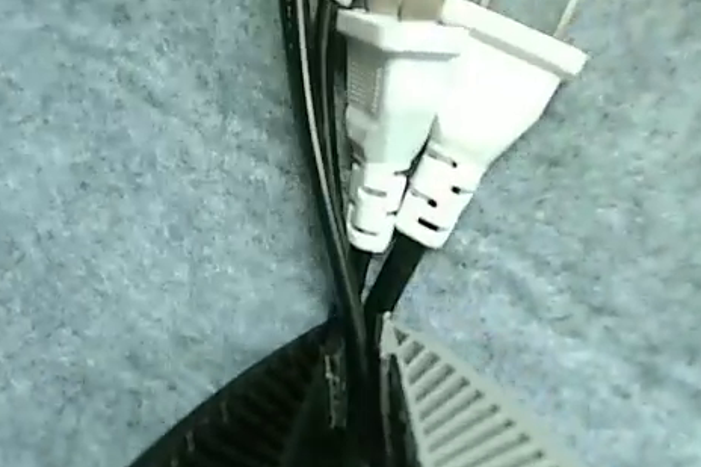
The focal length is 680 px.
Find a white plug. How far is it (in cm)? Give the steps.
Pixel: (511, 67)
Endpoints: (423, 242), (518, 23)
Size in the image = √((518 - 423)² + (242 - 23)²) = 239 px
True size ≈ 3.6 cm
Distance from the camera = focal length · true size / size in the image = 680 · 3.6 / 239 = 10.2 cm
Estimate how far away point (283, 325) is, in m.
0.12
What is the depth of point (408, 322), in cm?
11.3
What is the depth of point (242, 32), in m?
0.11
